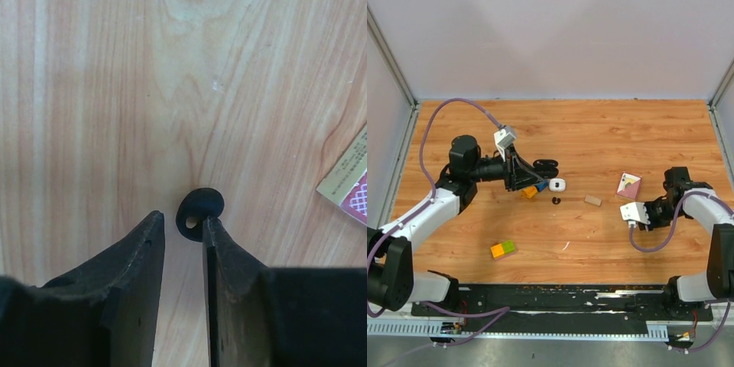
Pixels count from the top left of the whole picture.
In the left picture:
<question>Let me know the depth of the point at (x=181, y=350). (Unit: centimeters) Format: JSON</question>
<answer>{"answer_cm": 19.7}</answer>
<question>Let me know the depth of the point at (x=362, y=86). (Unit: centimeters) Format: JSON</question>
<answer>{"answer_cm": 15.2}</answer>
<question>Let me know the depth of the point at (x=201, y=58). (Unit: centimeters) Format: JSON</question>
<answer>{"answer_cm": 13.4}</answer>
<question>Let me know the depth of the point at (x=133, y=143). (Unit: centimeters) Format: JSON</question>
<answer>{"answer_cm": 14.2}</answer>
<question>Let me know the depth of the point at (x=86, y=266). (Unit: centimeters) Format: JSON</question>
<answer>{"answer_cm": 9.1}</answer>
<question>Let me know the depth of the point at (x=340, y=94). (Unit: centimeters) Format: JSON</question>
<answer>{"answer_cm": 15.2}</answer>
